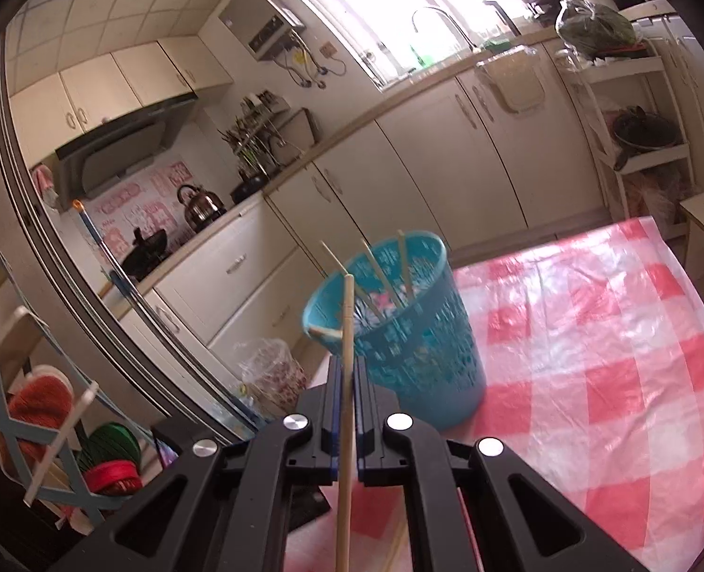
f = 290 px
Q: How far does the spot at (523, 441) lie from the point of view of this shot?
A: About 0.19 m from the camera.
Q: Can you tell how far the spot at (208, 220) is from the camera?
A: Roughly 1.43 m.
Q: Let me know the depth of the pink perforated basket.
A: I'd need a view that shows the pink perforated basket, and this one doesn't.
